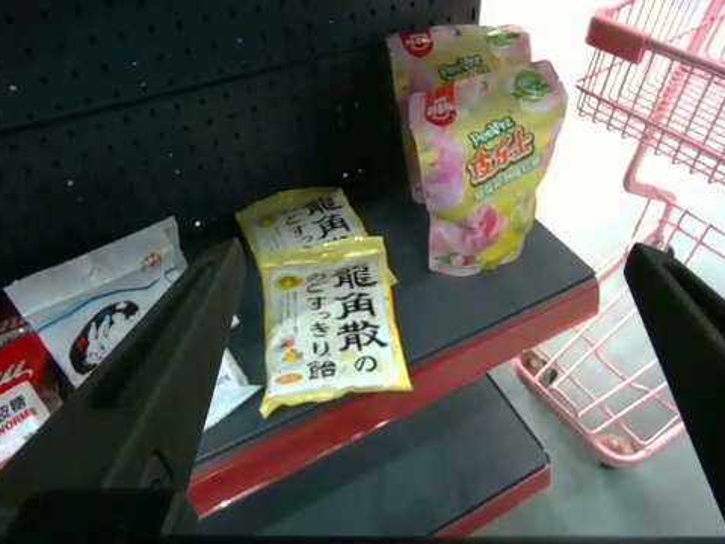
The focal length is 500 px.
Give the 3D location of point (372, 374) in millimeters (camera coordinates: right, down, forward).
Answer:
(9, 88, 428)

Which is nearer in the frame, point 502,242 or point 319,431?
point 319,431

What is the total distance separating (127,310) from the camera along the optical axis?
0.459 meters

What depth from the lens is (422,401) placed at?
470 mm

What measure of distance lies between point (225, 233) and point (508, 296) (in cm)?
33.4

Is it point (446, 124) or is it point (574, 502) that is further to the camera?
point (574, 502)

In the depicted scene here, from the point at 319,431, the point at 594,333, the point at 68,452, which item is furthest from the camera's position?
the point at 594,333

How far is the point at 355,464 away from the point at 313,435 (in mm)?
388

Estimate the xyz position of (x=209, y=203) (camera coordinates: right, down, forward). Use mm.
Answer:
(-176, -79, 589)

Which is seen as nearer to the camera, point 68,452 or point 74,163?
point 68,452

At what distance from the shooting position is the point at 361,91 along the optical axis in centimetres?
58.5

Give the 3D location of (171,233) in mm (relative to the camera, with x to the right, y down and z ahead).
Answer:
(-212, -42, 573)

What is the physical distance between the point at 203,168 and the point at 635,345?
0.920 meters

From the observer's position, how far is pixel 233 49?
502mm

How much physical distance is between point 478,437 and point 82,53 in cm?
72.5

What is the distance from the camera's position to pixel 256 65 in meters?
0.520

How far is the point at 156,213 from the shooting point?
570mm

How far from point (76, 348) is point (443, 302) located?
33.4cm

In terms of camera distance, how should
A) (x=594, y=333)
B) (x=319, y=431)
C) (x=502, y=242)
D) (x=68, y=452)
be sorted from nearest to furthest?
(x=68, y=452) < (x=319, y=431) < (x=502, y=242) < (x=594, y=333)

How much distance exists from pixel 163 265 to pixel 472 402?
1.859ft

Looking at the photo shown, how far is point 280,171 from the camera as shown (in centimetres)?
60.5

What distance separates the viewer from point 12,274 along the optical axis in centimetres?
54.1

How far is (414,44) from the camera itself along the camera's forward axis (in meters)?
0.527
